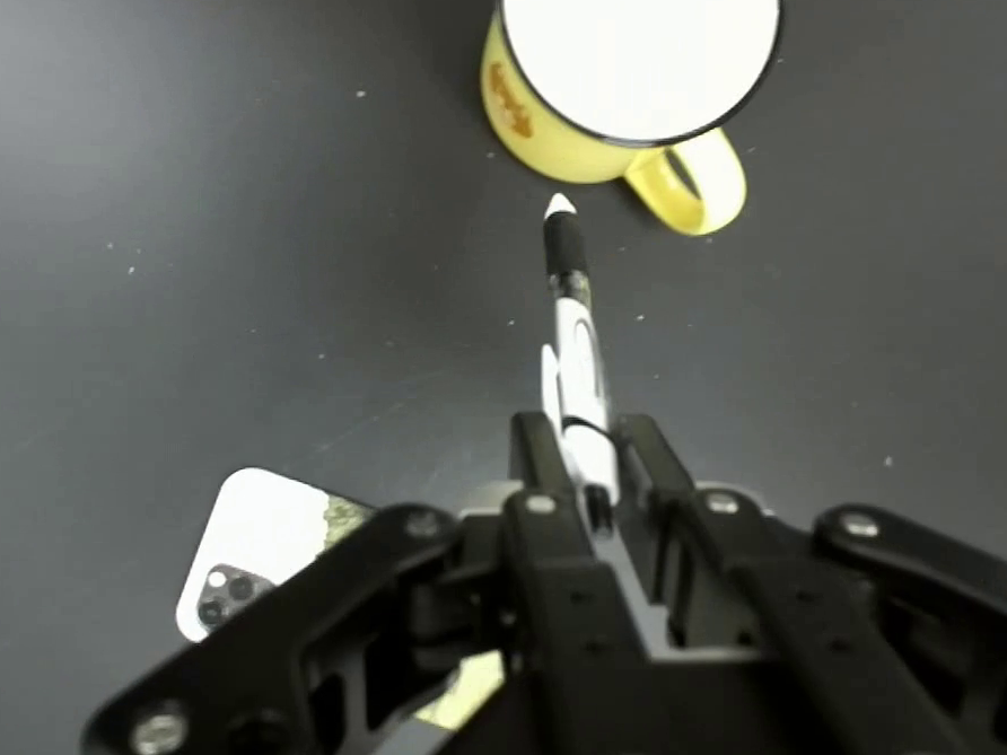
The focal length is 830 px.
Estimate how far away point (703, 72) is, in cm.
26.8
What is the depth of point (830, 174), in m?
0.365
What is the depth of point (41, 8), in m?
0.337
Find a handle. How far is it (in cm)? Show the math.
Location: (698, 209)
Opposite edges: (645, 202), (742, 170)
Size in pixels = √((742 - 645)² + (202 - 170)²) = 102 px
Actual size ≈ 4.2 cm
Depth = focal length × actual size / size in pixels = 830 × 4.2 / 102 = 34.2 cm
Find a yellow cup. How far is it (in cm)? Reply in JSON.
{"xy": [577, 158], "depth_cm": 31.4}
